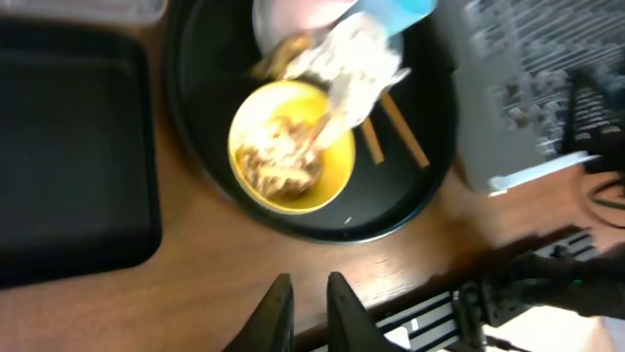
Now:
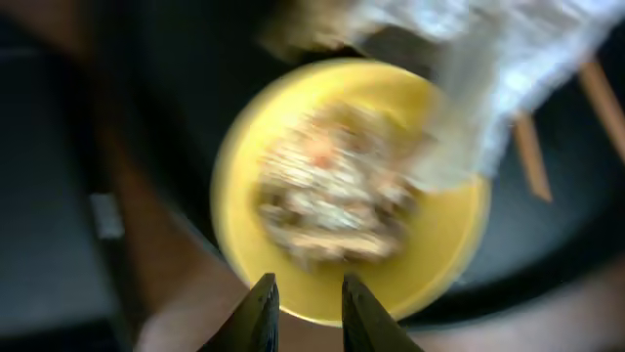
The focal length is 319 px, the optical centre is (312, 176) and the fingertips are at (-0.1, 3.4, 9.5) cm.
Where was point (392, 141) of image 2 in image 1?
[308, 131]
